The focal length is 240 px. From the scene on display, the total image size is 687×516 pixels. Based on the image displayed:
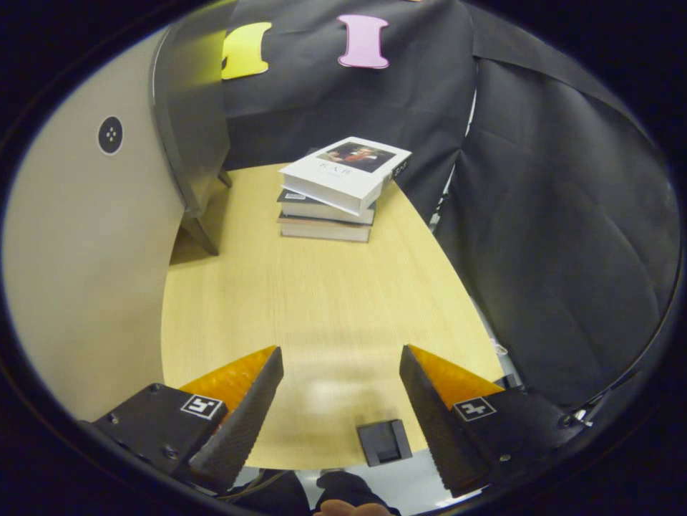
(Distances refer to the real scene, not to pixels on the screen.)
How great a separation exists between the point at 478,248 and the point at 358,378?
91.0 centimetres

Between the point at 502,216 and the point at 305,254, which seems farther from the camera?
the point at 502,216

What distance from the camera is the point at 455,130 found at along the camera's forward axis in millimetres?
713

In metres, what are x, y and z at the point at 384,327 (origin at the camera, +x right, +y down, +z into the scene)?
(0.062, 0.115, 0.333)

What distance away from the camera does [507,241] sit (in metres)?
0.764

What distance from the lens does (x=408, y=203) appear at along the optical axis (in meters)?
0.535

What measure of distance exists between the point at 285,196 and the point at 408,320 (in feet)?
1.039

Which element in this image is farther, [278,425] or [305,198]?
[305,198]

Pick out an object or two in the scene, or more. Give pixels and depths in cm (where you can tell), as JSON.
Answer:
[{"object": "pale open cabinet door", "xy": [81, 273]}, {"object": "table", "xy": [312, 300], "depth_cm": 35.7}, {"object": "small dark block", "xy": [383, 441], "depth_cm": 20.8}]

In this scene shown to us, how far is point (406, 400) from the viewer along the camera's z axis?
0.845 feet

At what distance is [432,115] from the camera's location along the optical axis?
65.5 cm

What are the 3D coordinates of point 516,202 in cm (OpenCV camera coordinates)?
(61.8, -24.4, 66.1)

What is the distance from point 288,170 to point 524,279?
906 millimetres

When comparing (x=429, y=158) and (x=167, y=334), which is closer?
(x=167, y=334)

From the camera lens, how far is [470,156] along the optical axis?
76.9cm

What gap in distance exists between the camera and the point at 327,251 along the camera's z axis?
425 millimetres

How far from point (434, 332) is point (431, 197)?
2.725 feet

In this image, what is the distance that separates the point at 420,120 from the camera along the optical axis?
67.2 cm
